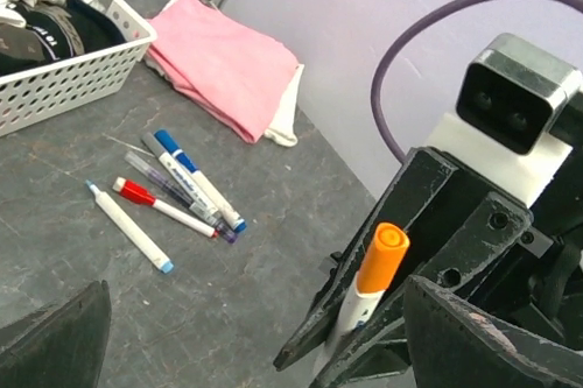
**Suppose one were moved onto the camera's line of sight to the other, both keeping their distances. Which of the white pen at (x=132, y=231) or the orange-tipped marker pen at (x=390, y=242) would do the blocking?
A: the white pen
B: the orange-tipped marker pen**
B

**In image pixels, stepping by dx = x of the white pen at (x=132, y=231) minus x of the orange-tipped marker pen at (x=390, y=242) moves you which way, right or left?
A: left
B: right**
A

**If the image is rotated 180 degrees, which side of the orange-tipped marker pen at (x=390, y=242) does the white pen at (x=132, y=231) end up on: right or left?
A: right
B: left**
A

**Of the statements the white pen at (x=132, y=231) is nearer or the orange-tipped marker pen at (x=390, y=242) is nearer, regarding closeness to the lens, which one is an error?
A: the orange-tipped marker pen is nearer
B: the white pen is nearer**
B

